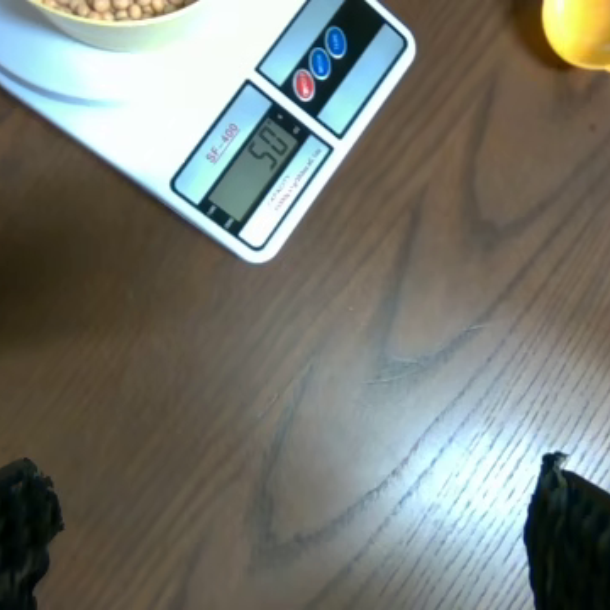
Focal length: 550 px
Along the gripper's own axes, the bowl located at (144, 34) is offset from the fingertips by 6.2cm to the left, 7.3cm up and 17.7cm forward.
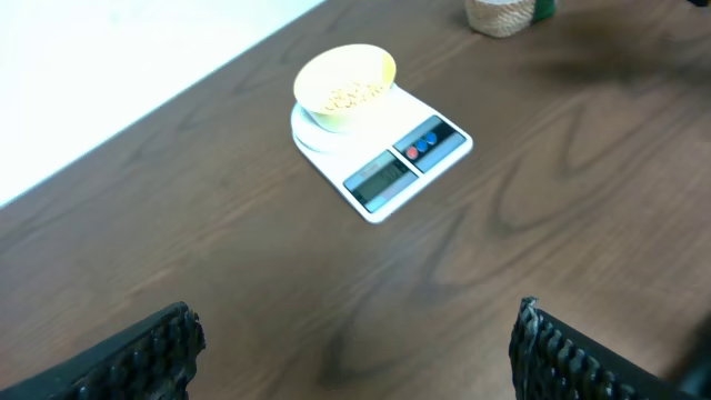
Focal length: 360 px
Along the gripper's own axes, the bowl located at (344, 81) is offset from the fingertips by 1.7cm to the left, 0.6cm up and 40.8cm forward.
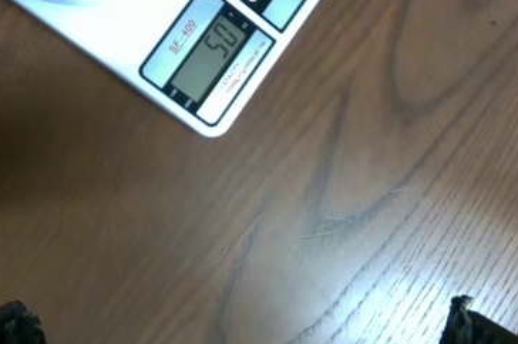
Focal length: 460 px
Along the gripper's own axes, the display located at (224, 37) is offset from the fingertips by 1.3cm to the left, 2.3cm up and 21.4cm forward.
